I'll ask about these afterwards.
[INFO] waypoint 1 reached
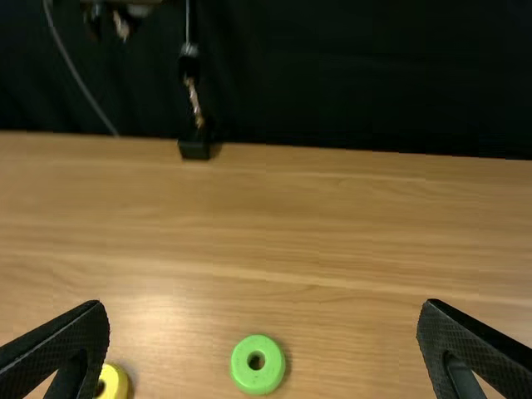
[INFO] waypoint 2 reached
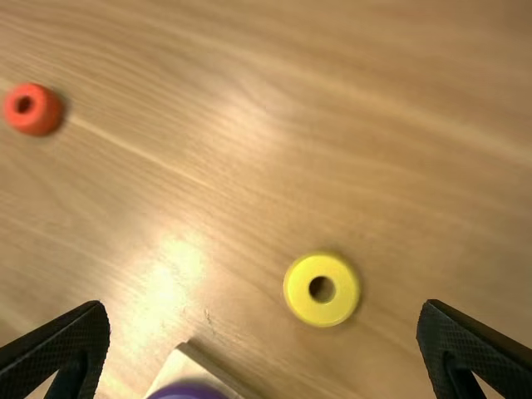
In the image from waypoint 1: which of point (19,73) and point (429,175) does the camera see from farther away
point (19,73)

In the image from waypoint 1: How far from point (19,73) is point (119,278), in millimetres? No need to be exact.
516

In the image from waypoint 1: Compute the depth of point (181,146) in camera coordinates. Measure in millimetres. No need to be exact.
509

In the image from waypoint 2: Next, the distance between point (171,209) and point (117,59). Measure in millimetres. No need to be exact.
146

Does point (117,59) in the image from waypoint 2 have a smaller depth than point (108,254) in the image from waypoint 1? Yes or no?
Yes.

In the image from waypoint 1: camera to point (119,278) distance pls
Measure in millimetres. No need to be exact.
392

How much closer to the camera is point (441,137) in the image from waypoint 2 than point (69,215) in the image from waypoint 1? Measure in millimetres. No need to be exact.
235

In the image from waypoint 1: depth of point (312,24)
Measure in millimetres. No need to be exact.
490

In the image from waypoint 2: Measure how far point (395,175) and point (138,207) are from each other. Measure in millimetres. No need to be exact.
196

